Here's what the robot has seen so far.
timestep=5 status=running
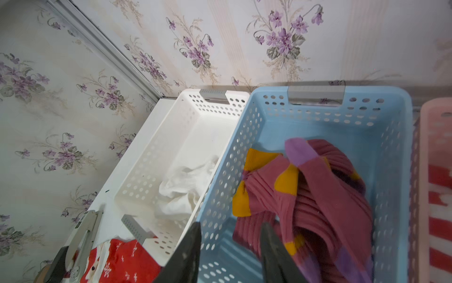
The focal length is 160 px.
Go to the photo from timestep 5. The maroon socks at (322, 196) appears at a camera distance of 7.1 inches.
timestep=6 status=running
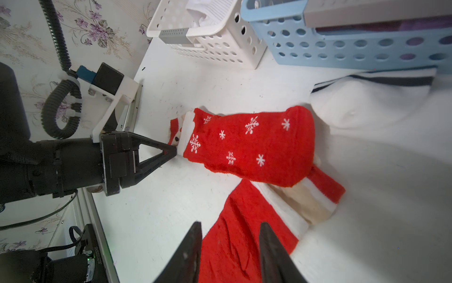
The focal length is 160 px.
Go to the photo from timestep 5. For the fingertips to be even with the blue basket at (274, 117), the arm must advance 10.2 inches.
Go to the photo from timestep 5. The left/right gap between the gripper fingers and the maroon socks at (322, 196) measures 4.2 inches right.
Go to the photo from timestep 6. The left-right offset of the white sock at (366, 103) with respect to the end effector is 4.1 inches right.
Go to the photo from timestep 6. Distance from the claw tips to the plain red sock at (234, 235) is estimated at 3.6 inches.
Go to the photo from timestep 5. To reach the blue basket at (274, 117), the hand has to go right.
